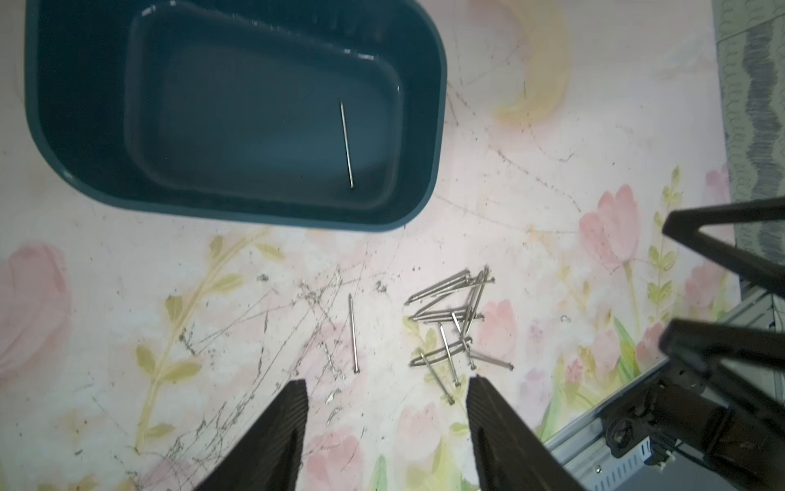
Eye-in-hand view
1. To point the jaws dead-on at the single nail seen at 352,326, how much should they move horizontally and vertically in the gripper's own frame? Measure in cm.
The in-plane displacement from the gripper axis to the single nail seen at 352,326 amounts to 3.4 centimeters to the left and 10.6 centimeters down.
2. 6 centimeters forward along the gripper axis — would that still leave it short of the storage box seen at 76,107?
Yep.
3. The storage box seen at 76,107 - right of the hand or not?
Nope.
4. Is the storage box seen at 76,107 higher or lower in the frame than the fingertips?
In the frame, the storage box seen at 76,107 appears higher than the fingertips.
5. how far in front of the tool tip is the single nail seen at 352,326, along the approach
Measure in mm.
144 millimeters from the fingertips.
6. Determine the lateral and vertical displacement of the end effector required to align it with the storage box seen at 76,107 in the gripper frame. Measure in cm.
Move 18.7 centimeters to the left and 8.0 centimeters up.
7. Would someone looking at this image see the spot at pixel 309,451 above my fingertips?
Nope.
